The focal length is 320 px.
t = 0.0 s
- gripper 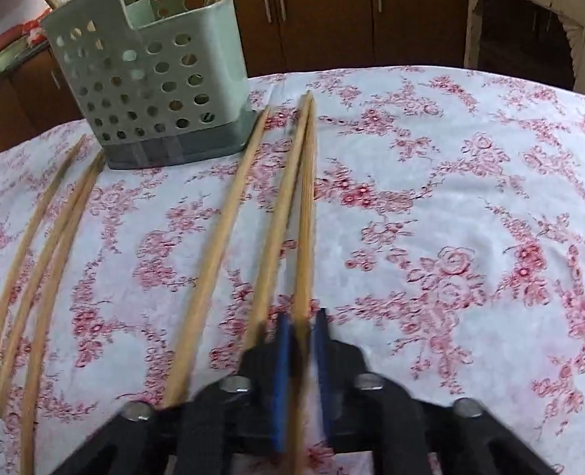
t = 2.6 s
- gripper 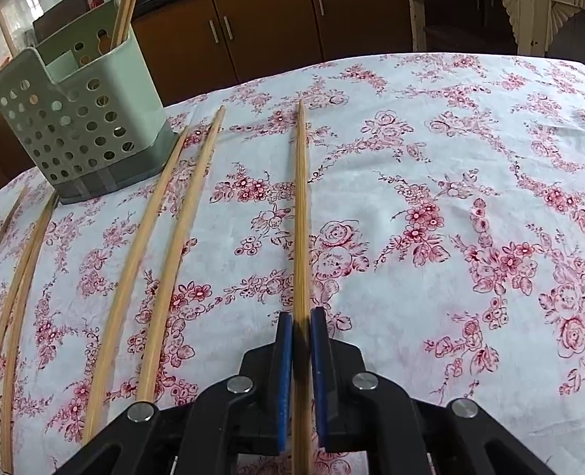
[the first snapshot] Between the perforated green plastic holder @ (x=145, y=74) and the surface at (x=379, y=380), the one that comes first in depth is the surface at (x=379, y=380).
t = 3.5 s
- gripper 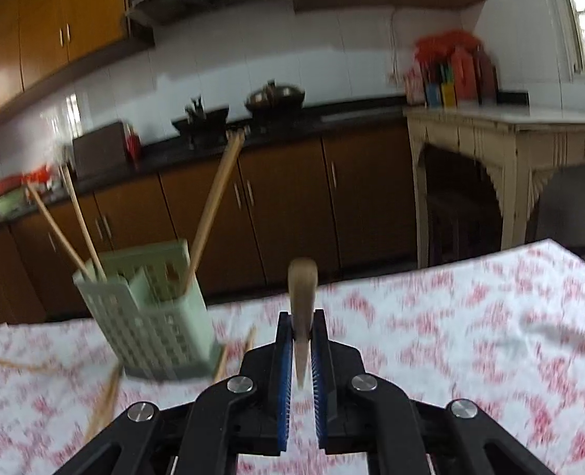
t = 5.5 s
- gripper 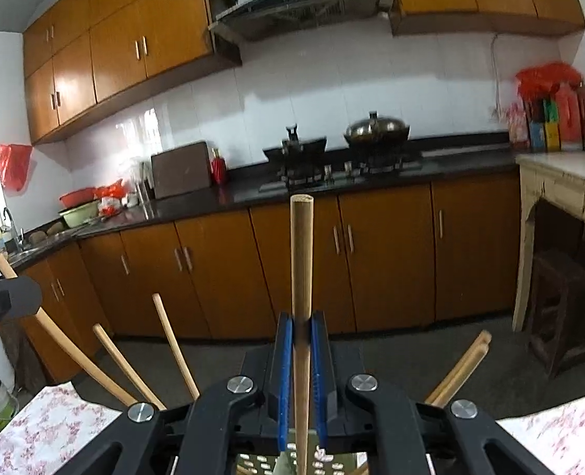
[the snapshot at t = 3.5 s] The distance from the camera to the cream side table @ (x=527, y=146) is fifty-eight centimetres.
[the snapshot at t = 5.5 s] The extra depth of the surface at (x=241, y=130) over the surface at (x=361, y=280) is forty-four centimetres.
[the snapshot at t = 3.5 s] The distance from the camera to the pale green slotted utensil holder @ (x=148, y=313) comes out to twenty-nine centimetres.
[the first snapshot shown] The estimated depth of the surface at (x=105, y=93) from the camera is eighteen centimetres.
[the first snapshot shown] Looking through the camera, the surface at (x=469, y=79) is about twenty-six centimetres away.
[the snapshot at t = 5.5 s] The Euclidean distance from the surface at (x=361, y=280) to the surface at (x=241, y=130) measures one hundred ten centimetres.
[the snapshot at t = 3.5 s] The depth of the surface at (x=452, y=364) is twenty-eight centimetres.
